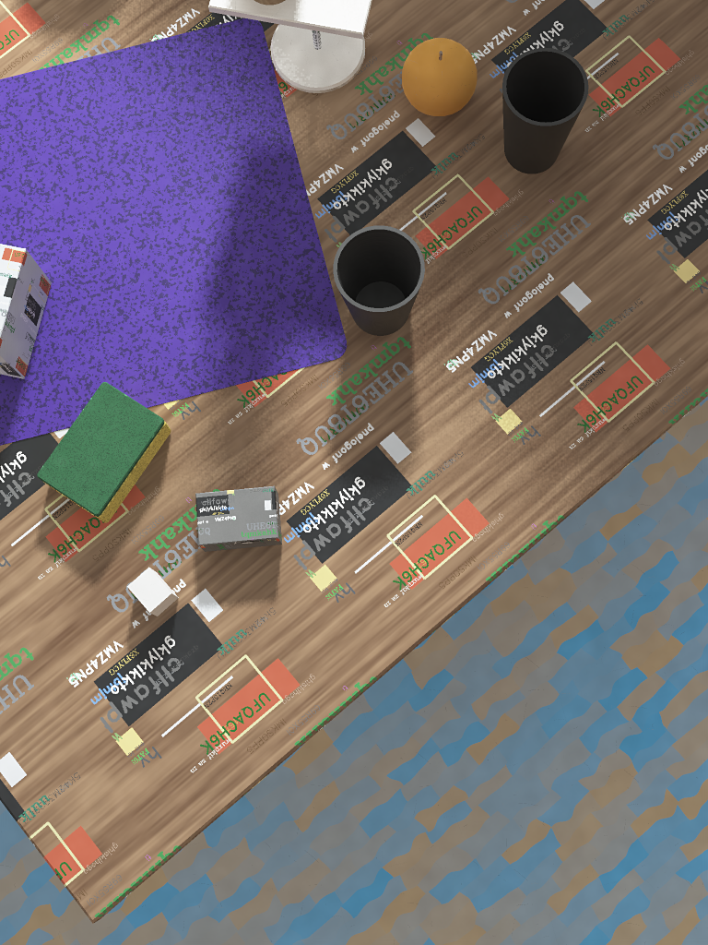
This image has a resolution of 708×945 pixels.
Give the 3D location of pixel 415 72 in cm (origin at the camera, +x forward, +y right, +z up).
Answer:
(101.5, 5.0, 32.5)

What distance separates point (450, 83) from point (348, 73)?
0.335 ft

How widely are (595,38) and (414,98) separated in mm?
177

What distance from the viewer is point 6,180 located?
1.062 meters

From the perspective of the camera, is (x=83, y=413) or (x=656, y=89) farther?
(x=656, y=89)

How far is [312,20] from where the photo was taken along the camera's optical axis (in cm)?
91.4

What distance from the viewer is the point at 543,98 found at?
1.015m

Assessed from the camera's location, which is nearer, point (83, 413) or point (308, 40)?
point (83, 413)

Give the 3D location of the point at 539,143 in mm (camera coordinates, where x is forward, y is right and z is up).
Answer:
(980, 146, 258)

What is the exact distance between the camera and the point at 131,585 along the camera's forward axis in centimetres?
95.5

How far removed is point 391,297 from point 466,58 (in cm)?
20.3

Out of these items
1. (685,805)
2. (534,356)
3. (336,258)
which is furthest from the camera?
(685,805)

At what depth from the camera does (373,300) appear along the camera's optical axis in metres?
1.025

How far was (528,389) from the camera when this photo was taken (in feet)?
3.308

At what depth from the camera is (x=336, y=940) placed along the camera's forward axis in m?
1.525

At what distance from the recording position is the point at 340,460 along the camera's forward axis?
39.43 inches

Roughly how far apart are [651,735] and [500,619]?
235mm
